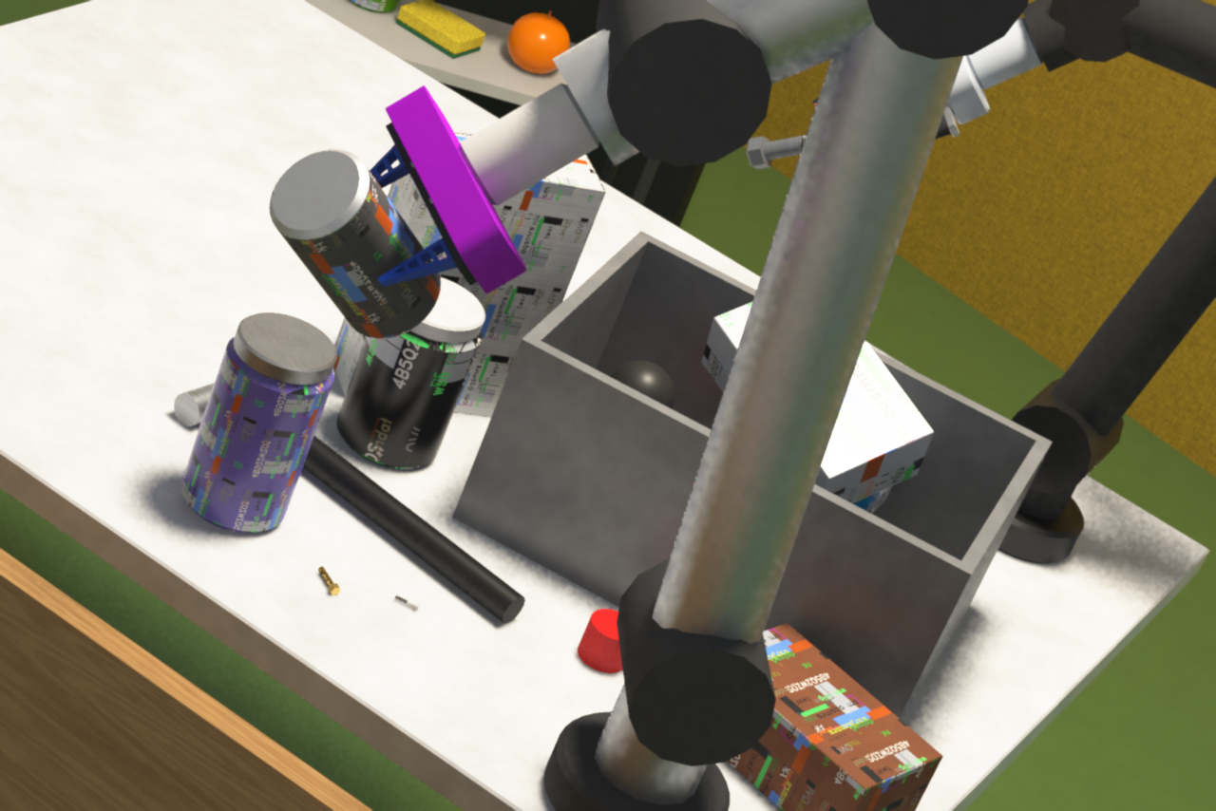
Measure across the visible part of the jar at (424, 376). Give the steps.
Physical size ≈ 8.5 cm
Opposite edges: (361, 352), (462, 391)
Size in pixels = √((462 − 361)² + (391 − 352)²) = 108 px
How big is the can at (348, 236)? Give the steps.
Physical size ≈ 13.1 cm
Opposite edges: (296, 163), (413, 326)
Size in pixels = √((413 − 296)² + (326 − 163)²) = 201 px
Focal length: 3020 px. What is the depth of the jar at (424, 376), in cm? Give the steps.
Distance = focal length × physical size ÷ size in pixels = 3020 × 8.5 ÷ 108 = 237.7 cm
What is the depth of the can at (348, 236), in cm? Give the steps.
Distance = focal length × physical size ÷ size in pixels = 3020 × 13.1 ÷ 201 = 196.8 cm
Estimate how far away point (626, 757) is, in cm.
206.8
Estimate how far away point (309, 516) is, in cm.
229.1
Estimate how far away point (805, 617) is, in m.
2.28
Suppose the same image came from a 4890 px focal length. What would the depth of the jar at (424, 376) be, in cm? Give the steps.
Distance = focal length × physical size ÷ size in pixels = 4890 × 8.5 ÷ 108 = 384.9 cm
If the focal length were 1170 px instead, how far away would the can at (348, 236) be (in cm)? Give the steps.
Distance = focal length × physical size ÷ size in pixels = 1170 × 13.1 ÷ 201 = 76.3 cm
